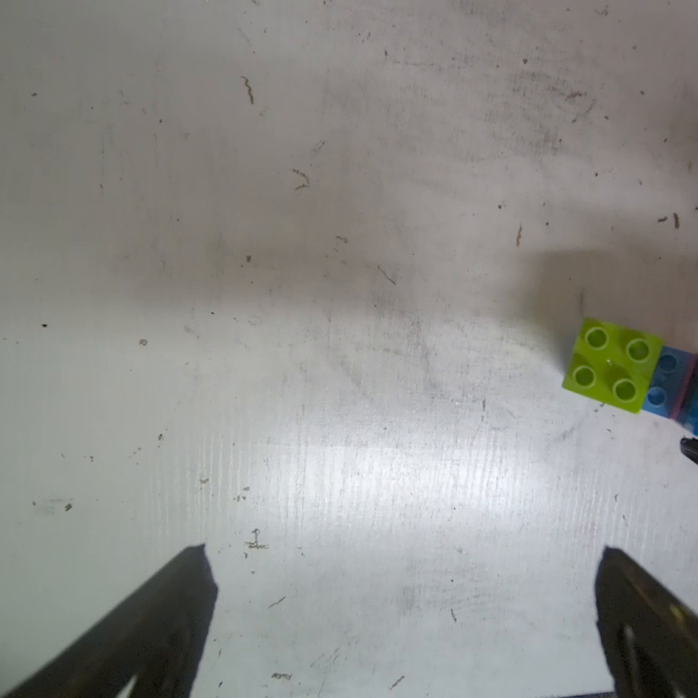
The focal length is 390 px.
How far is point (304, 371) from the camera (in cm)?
19.9
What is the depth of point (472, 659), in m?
0.240
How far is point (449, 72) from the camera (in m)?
0.192
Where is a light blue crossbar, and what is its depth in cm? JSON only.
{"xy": [663, 381], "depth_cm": 18.5}
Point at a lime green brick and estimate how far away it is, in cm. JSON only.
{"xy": [612, 366], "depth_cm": 17.9}
